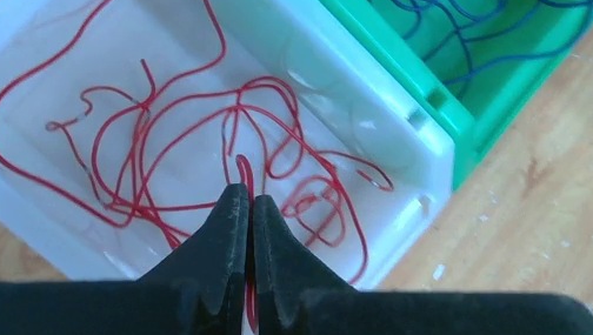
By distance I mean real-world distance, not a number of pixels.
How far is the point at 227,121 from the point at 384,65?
89mm

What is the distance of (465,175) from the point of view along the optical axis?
219 mm

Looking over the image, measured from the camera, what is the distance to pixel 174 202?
0.234m

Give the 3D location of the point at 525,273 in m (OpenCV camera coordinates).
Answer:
(0.125, 0.058, 0.294)

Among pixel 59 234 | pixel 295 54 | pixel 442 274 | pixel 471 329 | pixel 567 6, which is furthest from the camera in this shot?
pixel 442 274

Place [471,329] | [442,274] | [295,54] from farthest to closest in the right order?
[442,274], [295,54], [471,329]

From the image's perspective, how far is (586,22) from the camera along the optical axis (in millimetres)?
237

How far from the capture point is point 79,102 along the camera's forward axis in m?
0.217

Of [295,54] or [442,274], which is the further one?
[442,274]

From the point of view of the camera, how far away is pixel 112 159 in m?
0.223

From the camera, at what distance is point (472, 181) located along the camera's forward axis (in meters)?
0.280

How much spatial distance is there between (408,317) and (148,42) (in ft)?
0.701

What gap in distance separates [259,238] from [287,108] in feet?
0.478

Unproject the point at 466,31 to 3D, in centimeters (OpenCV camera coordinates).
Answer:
(8.6, -7.0, 26.4)

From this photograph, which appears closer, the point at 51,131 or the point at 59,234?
the point at 59,234

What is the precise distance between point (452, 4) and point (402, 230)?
0.396ft

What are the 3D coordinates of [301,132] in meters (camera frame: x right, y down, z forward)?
(0.002, -0.017, 0.248)

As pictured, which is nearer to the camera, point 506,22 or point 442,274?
point 506,22

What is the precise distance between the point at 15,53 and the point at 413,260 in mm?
210

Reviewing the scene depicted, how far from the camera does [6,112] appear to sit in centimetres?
20.8

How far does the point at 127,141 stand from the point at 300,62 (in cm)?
8.6

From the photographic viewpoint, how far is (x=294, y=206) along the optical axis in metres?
0.251

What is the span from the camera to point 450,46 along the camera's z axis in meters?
0.263
